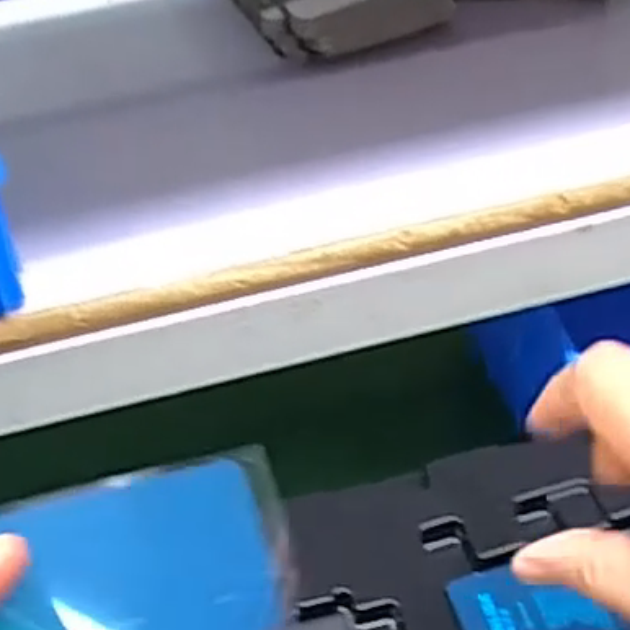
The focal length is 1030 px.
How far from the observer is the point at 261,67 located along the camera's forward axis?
544mm

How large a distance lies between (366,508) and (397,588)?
3.7 cm

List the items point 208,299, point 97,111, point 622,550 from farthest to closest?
1. point 97,111
2. point 208,299
3. point 622,550

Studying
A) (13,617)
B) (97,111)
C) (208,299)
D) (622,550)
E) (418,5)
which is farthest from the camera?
(97,111)

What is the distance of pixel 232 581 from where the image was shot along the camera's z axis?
9.45 inches

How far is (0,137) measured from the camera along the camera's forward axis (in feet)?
1.771

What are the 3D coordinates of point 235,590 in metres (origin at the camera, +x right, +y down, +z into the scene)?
(-0.019, 0.065, 0.240)

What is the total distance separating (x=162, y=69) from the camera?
1.792 ft

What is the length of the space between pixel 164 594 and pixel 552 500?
0.211 meters

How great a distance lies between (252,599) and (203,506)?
2.5 centimetres

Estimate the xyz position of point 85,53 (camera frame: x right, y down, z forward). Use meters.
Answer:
(-0.118, -0.135, 0.539)

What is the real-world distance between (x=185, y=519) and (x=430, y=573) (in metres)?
0.169

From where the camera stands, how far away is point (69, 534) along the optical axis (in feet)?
0.727

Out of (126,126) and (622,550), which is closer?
(622,550)

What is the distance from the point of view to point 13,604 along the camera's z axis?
0.211 m

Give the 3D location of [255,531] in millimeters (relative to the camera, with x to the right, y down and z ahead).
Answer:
(-14, 52, 246)

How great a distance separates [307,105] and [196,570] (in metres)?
0.358

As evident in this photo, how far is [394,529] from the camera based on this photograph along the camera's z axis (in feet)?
1.299

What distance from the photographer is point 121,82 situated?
1.790 feet

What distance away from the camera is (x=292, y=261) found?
1.329 feet

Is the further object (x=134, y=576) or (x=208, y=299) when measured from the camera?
(x=208, y=299)

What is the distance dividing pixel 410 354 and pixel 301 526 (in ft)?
1.008

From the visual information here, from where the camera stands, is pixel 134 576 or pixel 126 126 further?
pixel 126 126
